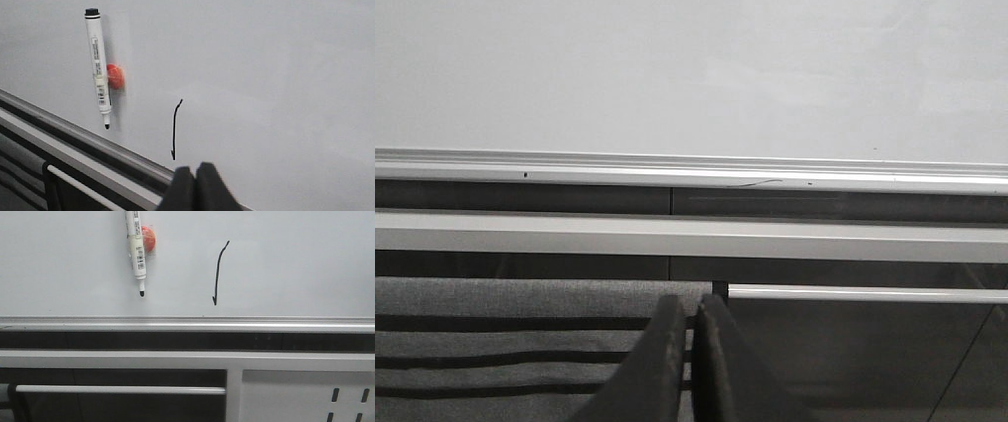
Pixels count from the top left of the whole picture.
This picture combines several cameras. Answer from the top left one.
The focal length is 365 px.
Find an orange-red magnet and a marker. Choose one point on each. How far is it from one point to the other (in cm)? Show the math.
Orange-red magnet: at (115, 76), depth ≈ 40.5 cm
Marker: at (97, 67), depth ≈ 39.6 cm
Offset across the image ≈ 1.9 cm
Depth offset = 40.5 − 39.6 = 0.9 cm
Total distance = √(offset across the image² + depth offset²) = √(1.9² + 0.9²) = 2.1 cm
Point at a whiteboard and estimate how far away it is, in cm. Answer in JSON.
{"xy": [305, 34], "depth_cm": 26.4}
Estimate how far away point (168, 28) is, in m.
0.344
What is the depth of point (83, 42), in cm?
43.4
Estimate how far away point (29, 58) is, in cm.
52.6
